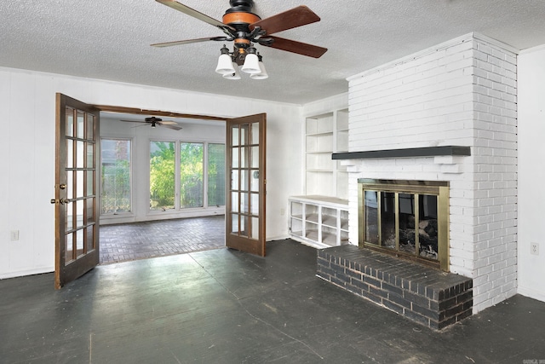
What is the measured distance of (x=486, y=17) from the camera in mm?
2479

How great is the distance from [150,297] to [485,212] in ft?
11.1

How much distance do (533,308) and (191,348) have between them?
3084 mm

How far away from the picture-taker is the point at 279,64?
141 inches

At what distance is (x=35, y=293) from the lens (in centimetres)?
327

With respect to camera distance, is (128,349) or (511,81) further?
(511,81)

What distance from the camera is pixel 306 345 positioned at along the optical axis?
7.55ft

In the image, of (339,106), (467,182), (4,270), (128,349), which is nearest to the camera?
(128,349)

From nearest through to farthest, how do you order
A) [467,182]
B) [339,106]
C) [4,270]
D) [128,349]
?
1. [128,349]
2. [467,182]
3. [4,270]
4. [339,106]

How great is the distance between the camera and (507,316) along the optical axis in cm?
273

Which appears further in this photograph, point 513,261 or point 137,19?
point 513,261

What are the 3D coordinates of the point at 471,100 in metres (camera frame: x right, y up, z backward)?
(1.80, 0.74, -2.79)

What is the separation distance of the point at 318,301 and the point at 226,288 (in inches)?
40.5

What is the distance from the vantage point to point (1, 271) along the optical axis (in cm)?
373

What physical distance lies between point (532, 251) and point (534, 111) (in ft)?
4.59

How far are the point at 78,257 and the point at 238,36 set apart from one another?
3273 millimetres

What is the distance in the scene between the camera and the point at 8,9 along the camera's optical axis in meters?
2.35

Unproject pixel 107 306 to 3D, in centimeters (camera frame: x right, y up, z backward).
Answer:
(-158, -120, -297)

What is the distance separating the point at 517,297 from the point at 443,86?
2.24 meters

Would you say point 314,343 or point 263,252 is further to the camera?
point 263,252

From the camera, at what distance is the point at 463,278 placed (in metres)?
2.76

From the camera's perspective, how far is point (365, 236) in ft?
12.6

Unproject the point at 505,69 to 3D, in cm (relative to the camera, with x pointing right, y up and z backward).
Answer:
(231, 112, -306)
